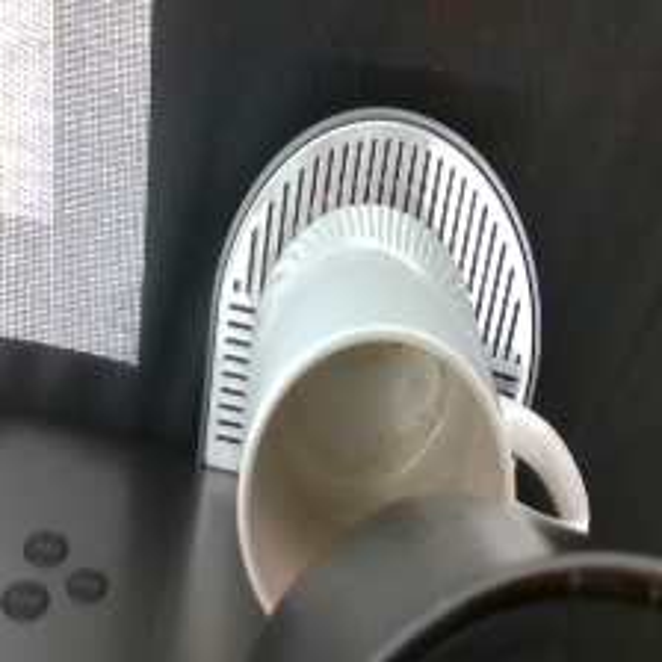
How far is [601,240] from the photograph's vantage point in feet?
1.12

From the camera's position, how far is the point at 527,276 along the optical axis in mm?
322

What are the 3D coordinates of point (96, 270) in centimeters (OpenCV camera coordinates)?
(-11.5, -1.9, 34.1)

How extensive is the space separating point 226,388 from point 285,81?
0.10 meters

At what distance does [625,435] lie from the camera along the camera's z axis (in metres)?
0.37

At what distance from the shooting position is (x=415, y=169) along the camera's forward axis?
0.31 m

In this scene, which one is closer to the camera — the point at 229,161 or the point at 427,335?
the point at 427,335

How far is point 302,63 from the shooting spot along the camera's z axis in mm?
318

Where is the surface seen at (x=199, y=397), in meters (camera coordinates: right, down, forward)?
(-0.069, 0.021, 0.354)

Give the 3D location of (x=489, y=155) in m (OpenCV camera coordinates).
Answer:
(0.067, -0.053, 0.330)

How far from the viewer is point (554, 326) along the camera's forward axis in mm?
352

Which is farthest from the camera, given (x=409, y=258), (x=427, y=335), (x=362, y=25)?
(x=362, y=25)

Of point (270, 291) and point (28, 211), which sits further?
point (28, 211)

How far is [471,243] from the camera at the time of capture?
1.038 ft

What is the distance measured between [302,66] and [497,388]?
132mm

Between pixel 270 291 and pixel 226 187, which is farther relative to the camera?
pixel 226 187

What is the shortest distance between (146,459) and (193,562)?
2.33 inches

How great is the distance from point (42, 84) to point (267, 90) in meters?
0.10

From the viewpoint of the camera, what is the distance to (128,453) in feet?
1.13

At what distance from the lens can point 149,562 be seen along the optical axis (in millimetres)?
294

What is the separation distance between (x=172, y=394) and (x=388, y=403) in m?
0.11

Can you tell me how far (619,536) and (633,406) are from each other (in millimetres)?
50

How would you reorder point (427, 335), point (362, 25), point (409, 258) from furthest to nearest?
point (362, 25) → point (409, 258) → point (427, 335)
